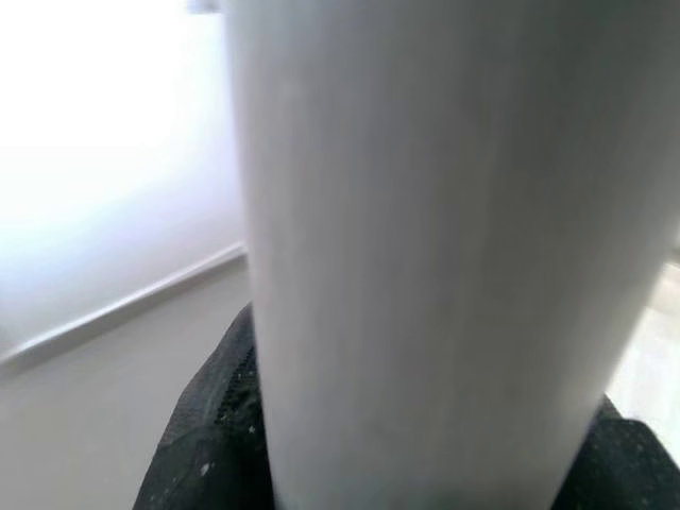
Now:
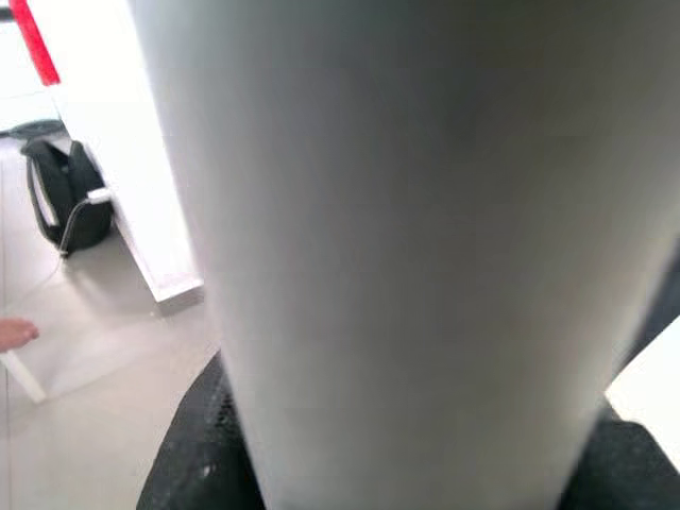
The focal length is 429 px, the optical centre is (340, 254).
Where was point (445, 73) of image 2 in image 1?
out of view
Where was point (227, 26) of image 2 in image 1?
out of view
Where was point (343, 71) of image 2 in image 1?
out of view
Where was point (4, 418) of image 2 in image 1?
out of view
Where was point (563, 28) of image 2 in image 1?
out of view
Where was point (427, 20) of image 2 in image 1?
out of view
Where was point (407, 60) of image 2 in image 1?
out of view
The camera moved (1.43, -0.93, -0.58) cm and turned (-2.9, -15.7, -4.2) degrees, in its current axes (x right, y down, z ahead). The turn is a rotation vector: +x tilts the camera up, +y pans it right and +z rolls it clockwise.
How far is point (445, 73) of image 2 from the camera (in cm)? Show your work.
Match in image 1: out of view, so can't triangulate
Depth ≈ 3.6 cm
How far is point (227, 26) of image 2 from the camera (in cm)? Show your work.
Match in image 1: out of view, so can't triangulate
Depth ≈ 3.7 cm
